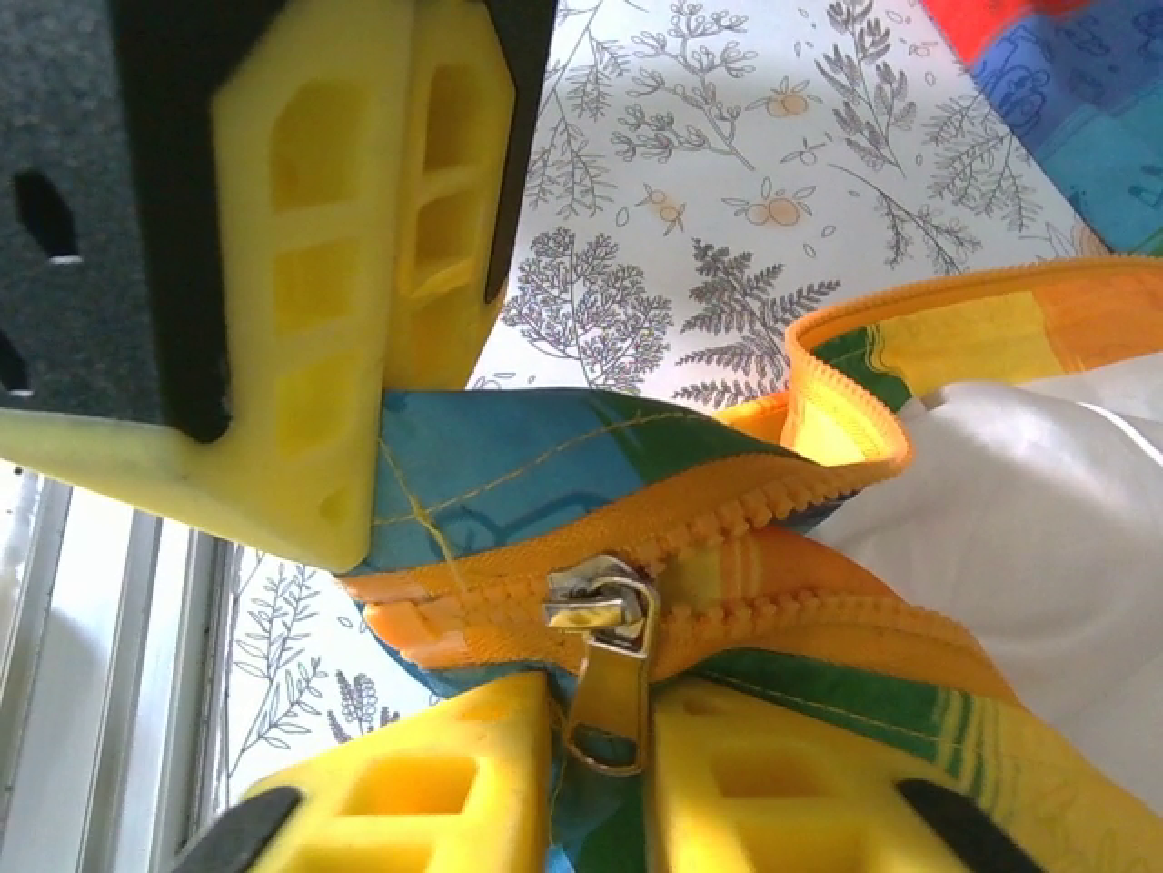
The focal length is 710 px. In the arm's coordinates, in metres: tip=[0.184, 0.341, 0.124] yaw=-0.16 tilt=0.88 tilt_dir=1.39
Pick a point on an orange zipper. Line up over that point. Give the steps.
Orange zipper: at (727, 497)
Going straight down, the gripper lands at: (595, 706)
Offset right in the picture ≈ 0.014 m
Offset up in the picture ≈ 0.019 m
Picture right, in the arm's axes = (cos(yaw), sin(yaw)) = (cos(-0.16), sin(-0.16)) = (0.987, -0.159)
Picture up, in the arm's axes = (-sin(yaw), cos(yaw)) = (0.159, 0.987)
Move = offset right × picture right + offset up × picture up = 0.014 × (0.987, -0.159) + 0.019 × (0.159, 0.987) = (0.017, 0.017) m
New position = tip + move = (0.184, 0.341) + (0.017, 0.017) = (0.201, 0.358) m
Length of the move = √(0.017² + 0.017²) = 0.024 m
Lined up already (within 0.02 m)? 0.024 ≥ 0.02, so no
